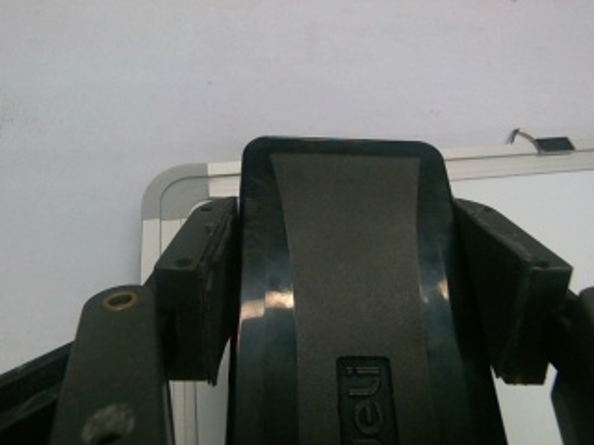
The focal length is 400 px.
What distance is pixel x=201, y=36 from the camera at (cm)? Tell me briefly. The camera sees pixel x=201, y=36 at a depth of 22.7 centimetres.
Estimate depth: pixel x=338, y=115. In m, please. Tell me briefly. The distance from the camera to pixel x=338, y=115 is 0.203 metres.
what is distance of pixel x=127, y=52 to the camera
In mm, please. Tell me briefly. The estimated depth of pixel x=127, y=52 from the camera is 215 millimetres.
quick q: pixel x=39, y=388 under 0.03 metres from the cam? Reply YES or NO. NO
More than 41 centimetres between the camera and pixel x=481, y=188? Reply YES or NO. NO
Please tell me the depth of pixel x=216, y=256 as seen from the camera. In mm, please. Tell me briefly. Pixel x=216, y=256 appears at a camera distance of 72 millimetres.
